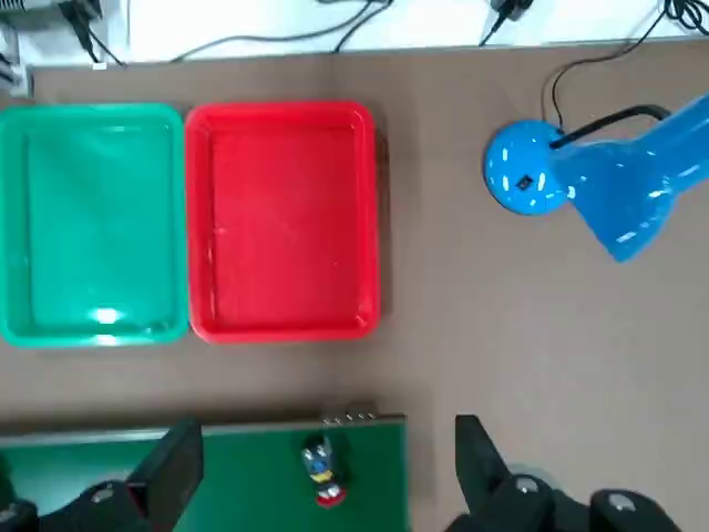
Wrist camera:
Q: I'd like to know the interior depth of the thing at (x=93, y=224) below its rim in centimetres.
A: 3.1
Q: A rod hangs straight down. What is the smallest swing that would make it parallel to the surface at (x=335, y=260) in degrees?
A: 89
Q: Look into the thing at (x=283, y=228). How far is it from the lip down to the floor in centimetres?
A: 3.1
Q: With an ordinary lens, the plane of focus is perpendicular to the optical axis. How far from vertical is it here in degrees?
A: 88
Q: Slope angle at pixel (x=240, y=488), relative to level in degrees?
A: 1
